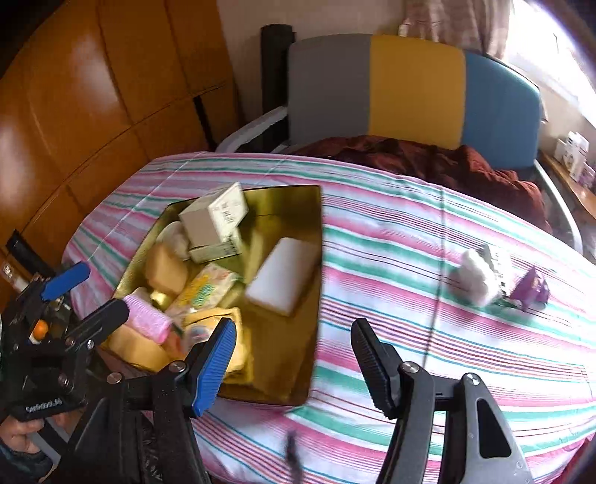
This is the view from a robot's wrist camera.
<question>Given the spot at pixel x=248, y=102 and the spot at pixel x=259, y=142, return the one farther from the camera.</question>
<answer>spot at pixel x=248, y=102</answer>
